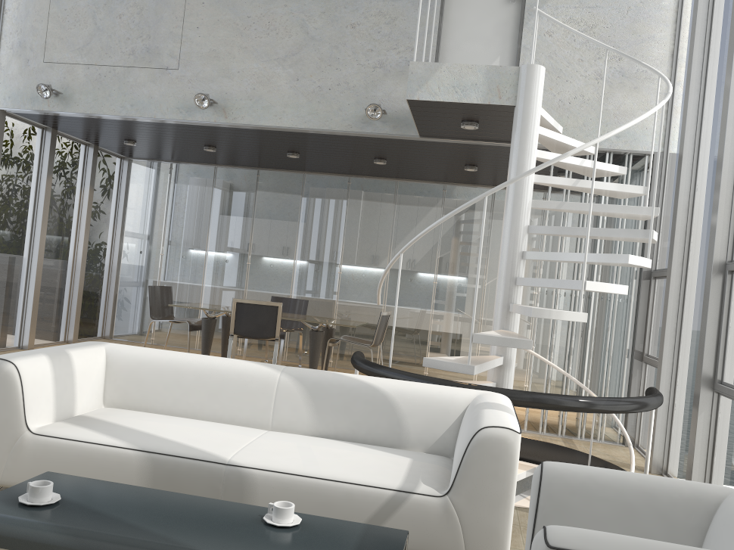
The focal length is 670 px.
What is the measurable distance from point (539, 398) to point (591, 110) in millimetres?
3354

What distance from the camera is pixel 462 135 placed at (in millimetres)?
6262

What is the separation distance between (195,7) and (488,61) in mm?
3036

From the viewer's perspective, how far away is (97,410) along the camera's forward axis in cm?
375

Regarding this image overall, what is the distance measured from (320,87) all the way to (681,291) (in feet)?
12.5

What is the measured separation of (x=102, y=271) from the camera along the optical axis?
9.74 meters

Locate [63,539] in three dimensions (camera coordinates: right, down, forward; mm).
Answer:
(-943, 819, 2080)

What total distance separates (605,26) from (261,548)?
19.0 feet

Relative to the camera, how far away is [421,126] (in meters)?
6.07

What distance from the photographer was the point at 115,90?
699 centimetres

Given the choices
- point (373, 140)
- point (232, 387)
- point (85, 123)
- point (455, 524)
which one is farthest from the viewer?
point (85, 123)

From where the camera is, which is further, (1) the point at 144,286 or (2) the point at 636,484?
(1) the point at 144,286

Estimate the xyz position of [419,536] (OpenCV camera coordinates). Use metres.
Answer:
(0.23, 1.13, 2.90)

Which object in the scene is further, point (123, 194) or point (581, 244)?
point (123, 194)

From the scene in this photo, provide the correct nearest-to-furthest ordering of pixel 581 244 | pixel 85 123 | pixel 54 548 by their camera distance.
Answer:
pixel 54 548 → pixel 581 244 → pixel 85 123

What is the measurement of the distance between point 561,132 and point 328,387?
3505 mm

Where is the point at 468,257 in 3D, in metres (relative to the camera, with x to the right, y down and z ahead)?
(1.37, -0.24, 9.11)

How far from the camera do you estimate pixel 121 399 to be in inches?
153

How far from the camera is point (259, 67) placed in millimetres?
6747

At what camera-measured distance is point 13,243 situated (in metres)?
7.82

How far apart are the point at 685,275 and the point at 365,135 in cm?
317

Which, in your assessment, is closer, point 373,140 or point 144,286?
point 373,140

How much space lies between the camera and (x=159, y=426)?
3.51 metres
